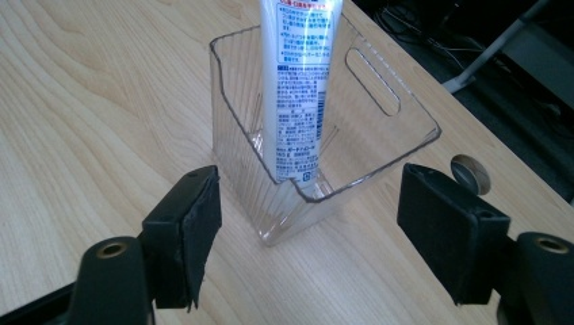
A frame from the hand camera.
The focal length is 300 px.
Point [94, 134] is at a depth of 228 mm.
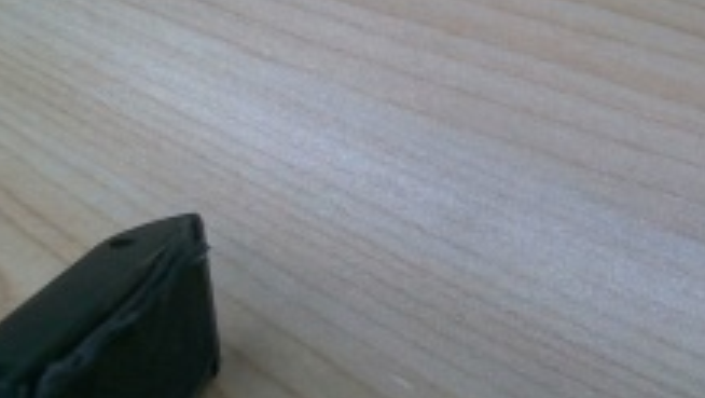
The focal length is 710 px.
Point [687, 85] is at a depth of 119 mm.
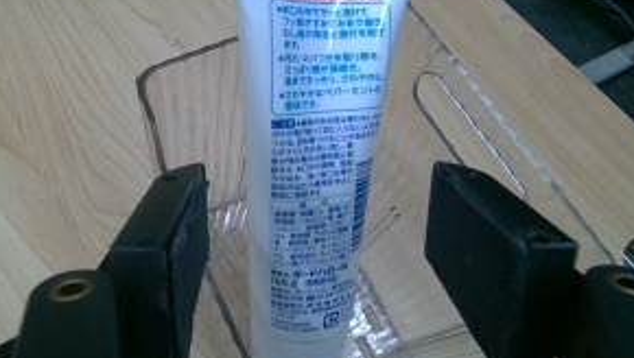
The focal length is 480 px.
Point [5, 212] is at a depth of 201 mm.
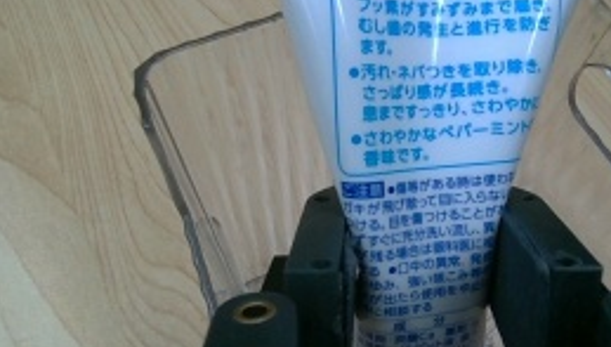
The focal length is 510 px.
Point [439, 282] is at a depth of 83 mm.
